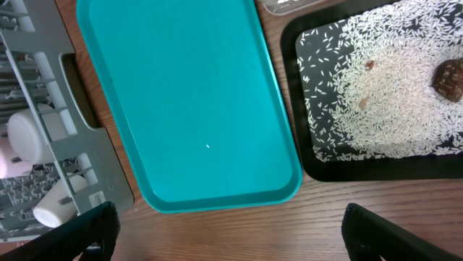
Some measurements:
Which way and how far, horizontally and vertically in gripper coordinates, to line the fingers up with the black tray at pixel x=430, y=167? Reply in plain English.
Move 0.218 m to the right and 0.072 m down.
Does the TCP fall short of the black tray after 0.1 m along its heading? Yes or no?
Yes.
